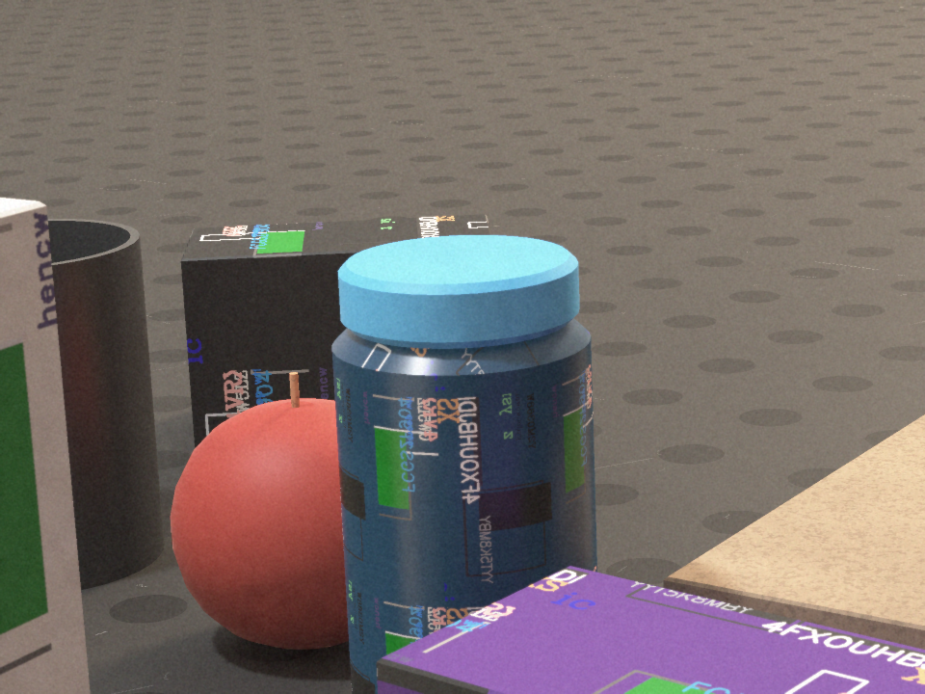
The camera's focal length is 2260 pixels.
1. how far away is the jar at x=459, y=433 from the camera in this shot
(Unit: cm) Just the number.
51.0
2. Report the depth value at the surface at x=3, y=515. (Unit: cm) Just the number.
39.0
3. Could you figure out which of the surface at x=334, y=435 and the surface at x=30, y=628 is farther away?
surface at x=334, y=435
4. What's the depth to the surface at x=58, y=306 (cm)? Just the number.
70.6
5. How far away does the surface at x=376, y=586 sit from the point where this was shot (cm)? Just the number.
52.9
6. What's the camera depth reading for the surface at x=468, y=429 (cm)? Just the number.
51.0
